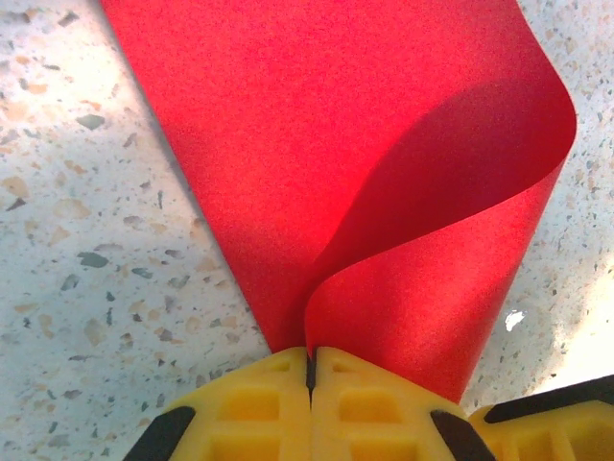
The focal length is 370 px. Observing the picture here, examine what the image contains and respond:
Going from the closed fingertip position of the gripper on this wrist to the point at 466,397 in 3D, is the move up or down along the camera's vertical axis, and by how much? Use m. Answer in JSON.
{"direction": "down", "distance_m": 0.019}

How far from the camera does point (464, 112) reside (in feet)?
0.33

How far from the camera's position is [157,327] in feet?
0.26

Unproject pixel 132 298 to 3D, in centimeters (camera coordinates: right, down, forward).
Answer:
(-3.6, 1.4, 7.7)

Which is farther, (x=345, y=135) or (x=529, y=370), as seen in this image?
(x=529, y=370)

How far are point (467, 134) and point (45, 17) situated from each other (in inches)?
3.81

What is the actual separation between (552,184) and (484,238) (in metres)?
0.03

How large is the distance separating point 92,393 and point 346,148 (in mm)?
76

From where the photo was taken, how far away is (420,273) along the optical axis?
0.317 feet

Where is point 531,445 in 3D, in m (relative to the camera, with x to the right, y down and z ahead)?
(0.052, 0.050, 0.085)

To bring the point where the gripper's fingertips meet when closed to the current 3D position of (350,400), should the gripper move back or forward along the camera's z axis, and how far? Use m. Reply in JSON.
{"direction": "back", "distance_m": 0.025}

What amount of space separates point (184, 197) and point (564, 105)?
11.4cm

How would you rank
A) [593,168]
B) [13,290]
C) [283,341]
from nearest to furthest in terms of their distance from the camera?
1. [13,290]
2. [283,341]
3. [593,168]

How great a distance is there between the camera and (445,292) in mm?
99

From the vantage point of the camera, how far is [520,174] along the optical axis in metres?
0.11

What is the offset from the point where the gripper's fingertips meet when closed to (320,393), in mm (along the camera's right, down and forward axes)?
(1, -5, -26)

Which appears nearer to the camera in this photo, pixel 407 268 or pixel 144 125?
pixel 144 125

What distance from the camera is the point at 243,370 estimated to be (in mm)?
76

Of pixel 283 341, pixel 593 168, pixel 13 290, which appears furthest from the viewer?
pixel 593 168

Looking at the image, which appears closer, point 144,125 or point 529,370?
point 144,125

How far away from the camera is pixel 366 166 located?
0.298ft

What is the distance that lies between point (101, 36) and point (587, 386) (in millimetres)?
128

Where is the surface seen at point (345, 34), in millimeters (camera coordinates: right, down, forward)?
(9, -44, 84)

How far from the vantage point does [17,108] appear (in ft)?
0.21

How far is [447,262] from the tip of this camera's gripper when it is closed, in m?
0.04

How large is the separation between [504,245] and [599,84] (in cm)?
6.8

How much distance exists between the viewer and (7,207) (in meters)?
0.07
